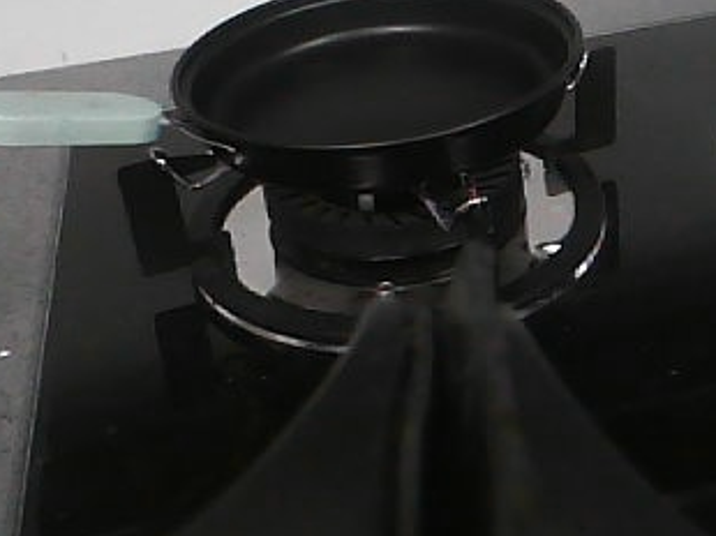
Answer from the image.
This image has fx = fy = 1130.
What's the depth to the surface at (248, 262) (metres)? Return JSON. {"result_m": 0.477}
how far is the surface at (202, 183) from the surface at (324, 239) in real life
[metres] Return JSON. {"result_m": 0.052}
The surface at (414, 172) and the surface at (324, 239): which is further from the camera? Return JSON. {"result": "surface at (324, 239)"}
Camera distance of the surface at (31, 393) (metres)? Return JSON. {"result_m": 0.445}
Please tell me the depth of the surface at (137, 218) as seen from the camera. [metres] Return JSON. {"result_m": 0.453}
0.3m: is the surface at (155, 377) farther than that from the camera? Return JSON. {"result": true}
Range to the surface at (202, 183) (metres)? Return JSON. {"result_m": 0.448}
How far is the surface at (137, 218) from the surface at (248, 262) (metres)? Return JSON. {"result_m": 0.050}
